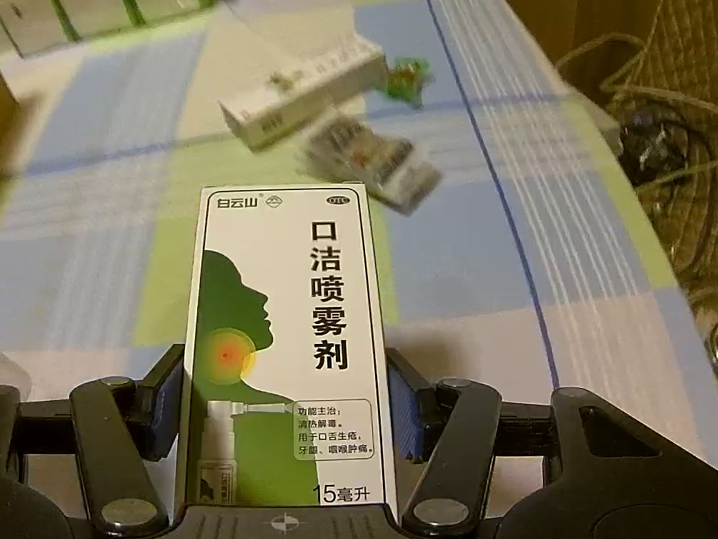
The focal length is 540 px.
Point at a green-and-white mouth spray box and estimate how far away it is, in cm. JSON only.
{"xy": [287, 421], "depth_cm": 11.9}
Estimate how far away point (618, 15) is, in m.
0.763
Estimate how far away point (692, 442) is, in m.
0.189
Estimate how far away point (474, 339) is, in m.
0.257
